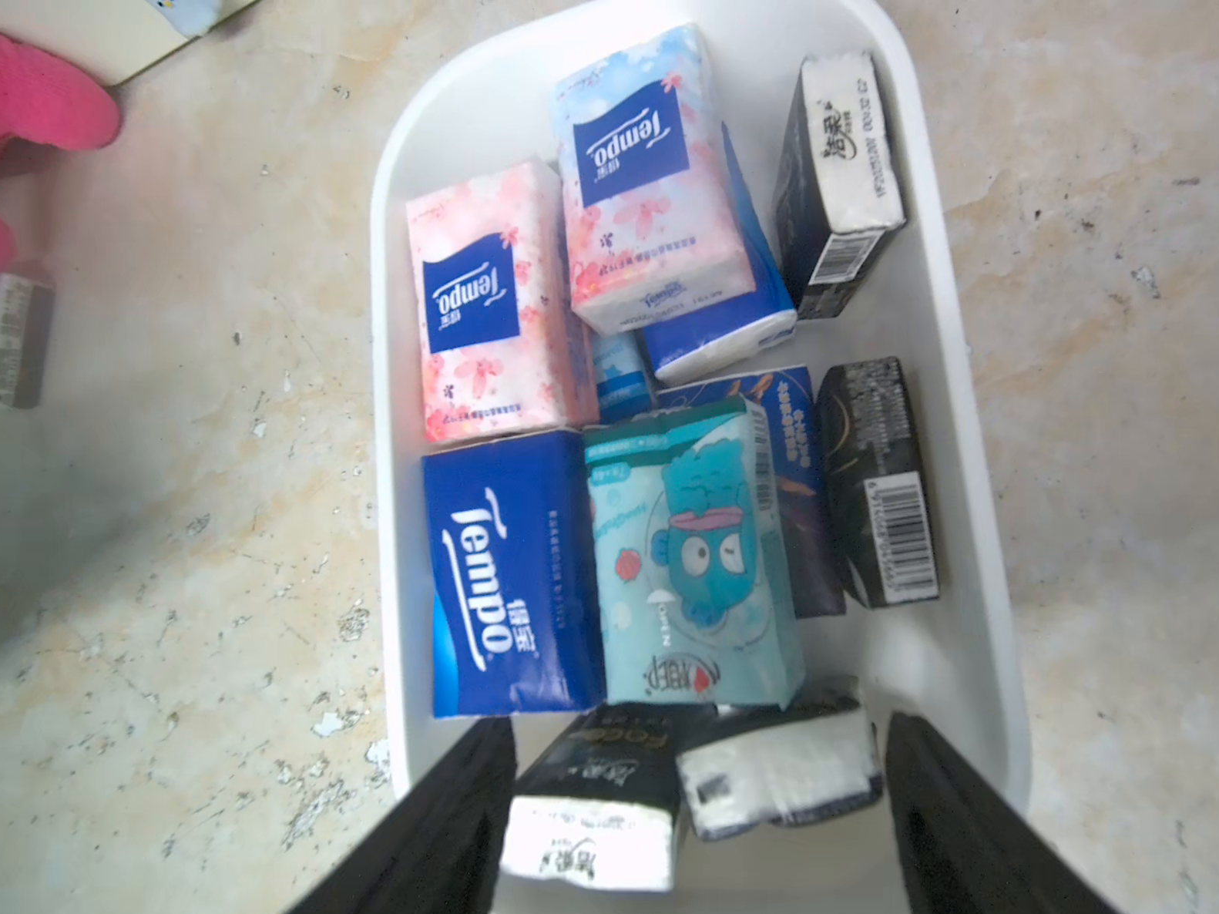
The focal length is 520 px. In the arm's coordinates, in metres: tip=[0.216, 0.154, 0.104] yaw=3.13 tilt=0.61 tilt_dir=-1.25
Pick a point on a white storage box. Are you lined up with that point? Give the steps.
White storage box: at (478, 139)
Where the gripper would land if it went straight down: (712, 688)
Gap right in the image ~ -0.078 m
Gap up in the image ~ 0.152 m
Image right, in the arm's axes = (cos(yaw), sin(yaw)) = (cos(3.13), sin(3.13)) = (-1.000, 0.012)
Image up, in the arm's axes = (-sin(yaw), cos(yaw)) = (-0.012, -1.000)
Move = gap right * image right + gap up * image up = -0.078 * (-1.000, 0.012) + 0.152 * (-0.012, -1.000) = (0.076, -0.153) m
Goal = tip + move = (0.216, 0.154) + (0.076, -0.153) = (0.292, 0.001) m
Length of the move = sqrt(0.076**2 + (-0.153)**2) = 0.171 m
Lined up (within 0.02 m)? 0.171 >= 0.02, so no
